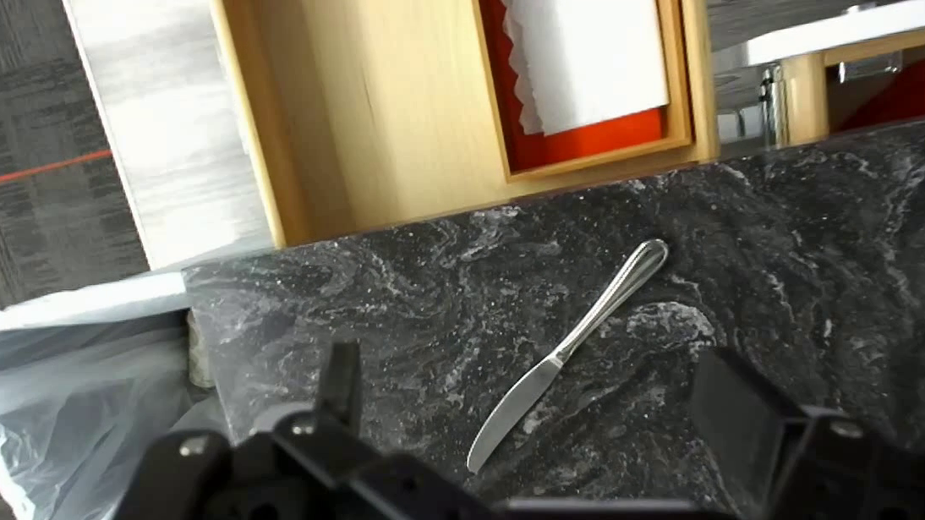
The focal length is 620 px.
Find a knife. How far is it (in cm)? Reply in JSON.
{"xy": [521, 401], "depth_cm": 48.2}
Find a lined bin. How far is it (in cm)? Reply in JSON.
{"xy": [81, 423], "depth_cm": 88.7}
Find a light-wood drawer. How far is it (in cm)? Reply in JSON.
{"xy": [375, 111], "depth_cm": 59.3}
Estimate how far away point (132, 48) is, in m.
1.329
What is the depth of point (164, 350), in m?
1.098
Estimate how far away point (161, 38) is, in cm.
131.6
